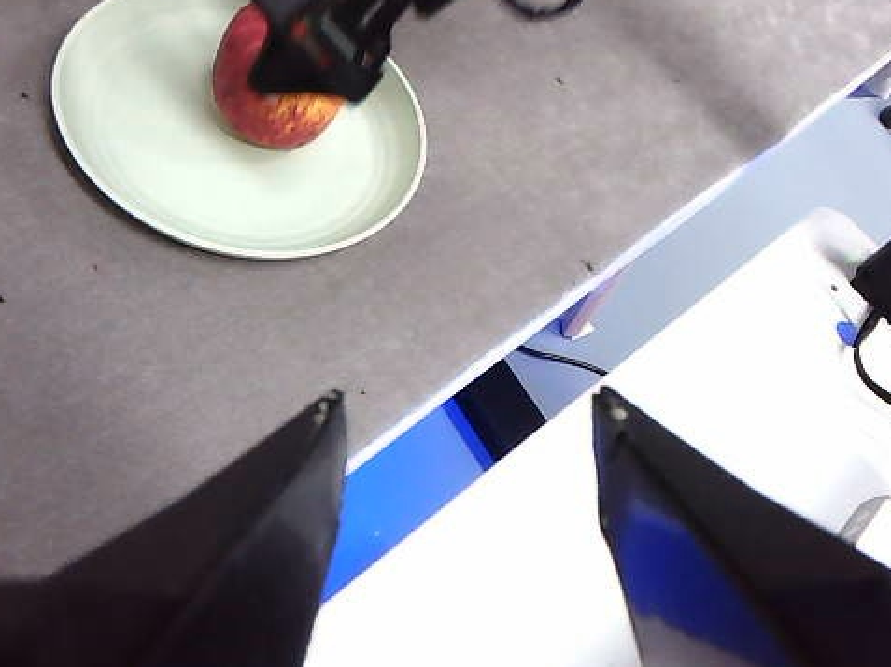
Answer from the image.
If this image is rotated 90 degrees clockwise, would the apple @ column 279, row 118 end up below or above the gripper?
Above
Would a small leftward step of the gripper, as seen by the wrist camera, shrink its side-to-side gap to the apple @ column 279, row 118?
Yes
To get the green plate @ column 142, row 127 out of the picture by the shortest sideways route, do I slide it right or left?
Left
